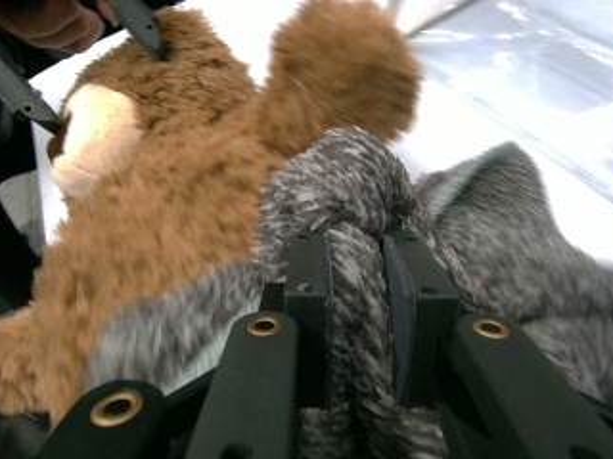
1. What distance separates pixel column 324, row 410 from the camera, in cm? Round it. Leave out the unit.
8
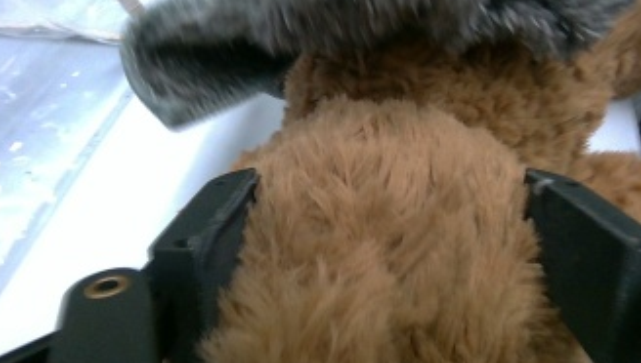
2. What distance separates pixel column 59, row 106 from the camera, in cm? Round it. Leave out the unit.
28
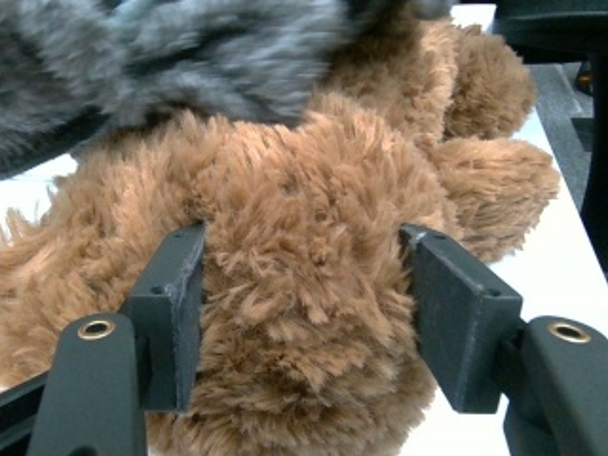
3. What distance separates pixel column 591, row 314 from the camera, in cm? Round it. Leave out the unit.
19
